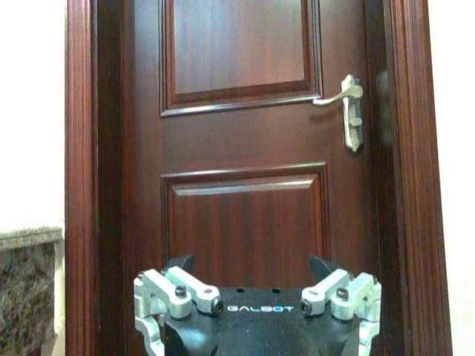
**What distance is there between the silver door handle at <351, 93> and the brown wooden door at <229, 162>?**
Looks like 331 mm.

